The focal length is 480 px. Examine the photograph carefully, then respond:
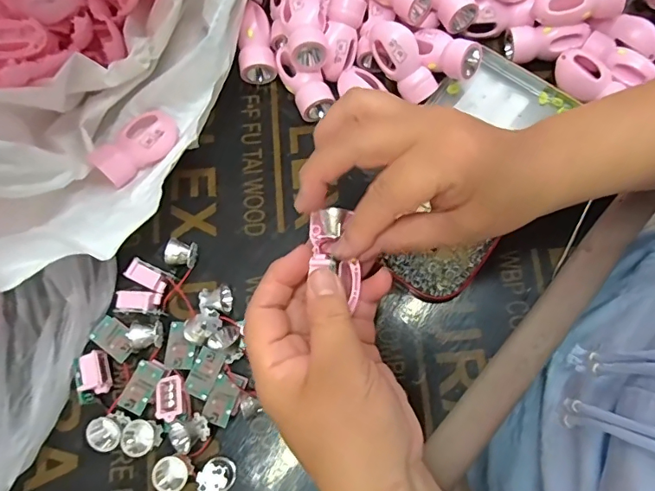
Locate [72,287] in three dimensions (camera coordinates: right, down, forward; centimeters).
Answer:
(-17.4, 2.9, 35.4)

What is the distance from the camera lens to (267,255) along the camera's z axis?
38.4 cm

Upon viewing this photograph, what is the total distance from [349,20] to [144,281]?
25.8 cm

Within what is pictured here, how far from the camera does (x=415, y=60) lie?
37.2 cm

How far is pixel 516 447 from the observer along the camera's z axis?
0.362 m

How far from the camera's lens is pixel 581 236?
0.360m

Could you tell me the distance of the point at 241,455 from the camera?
0.350m

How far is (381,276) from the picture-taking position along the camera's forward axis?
279mm

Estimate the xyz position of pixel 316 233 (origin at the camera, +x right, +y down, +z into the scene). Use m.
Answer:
(-0.006, -0.007, 0.291)

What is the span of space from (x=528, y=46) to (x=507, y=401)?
0.924 feet

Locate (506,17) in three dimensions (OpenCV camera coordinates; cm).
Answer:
(15.0, -19.1, 38.7)

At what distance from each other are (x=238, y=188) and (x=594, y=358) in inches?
11.42

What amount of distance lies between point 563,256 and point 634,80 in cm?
15.4

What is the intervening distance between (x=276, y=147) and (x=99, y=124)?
131 mm

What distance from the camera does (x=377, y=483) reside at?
0.223 metres

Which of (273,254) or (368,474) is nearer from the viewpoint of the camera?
(368,474)

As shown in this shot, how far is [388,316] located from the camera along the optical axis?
1.180 feet

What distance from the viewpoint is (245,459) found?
1.146ft

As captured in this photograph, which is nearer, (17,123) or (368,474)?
(368,474)

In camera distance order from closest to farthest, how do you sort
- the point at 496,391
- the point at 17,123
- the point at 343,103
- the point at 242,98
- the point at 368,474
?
the point at 368,474 < the point at 343,103 < the point at 496,391 < the point at 17,123 < the point at 242,98

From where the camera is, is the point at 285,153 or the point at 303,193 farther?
the point at 285,153

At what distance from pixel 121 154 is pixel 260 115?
0.370 feet

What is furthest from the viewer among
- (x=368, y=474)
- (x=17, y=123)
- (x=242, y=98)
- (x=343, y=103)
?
(x=242, y=98)
